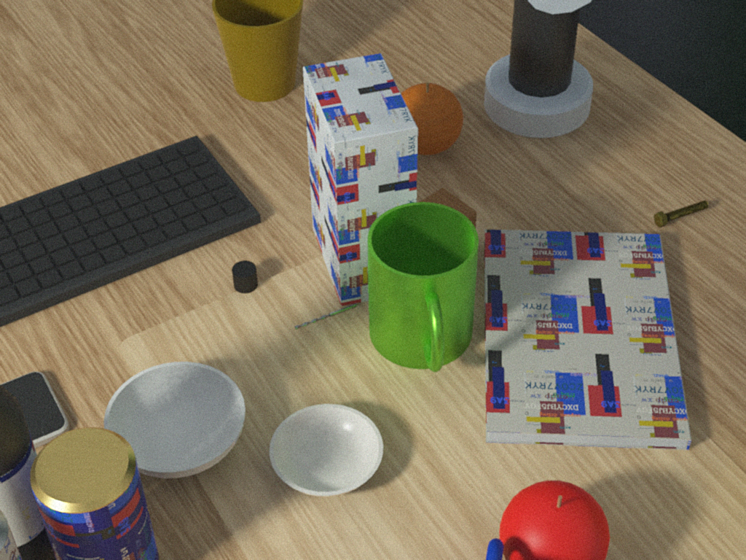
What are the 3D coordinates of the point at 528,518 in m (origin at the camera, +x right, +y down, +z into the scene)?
(0.102, 0.156, 0.835)

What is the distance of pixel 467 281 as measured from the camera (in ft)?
3.15

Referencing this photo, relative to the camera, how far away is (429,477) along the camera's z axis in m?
0.94

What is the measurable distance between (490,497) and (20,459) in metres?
0.33

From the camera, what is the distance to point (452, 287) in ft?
3.12

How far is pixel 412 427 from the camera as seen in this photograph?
0.97 m

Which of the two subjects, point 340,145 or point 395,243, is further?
point 395,243

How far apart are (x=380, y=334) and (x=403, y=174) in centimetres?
12.8

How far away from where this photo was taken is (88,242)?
1093mm

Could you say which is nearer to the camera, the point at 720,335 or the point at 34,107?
the point at 720,335

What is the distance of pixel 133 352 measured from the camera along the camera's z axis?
102.5 cm

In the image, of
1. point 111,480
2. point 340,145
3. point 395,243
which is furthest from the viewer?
point 395,243

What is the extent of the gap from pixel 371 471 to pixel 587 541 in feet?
0.55

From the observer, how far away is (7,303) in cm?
104.6

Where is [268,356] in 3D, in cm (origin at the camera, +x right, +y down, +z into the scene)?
(-8.4, 6.2, 102.0)

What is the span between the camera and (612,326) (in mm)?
1020

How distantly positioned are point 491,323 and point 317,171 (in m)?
0.19
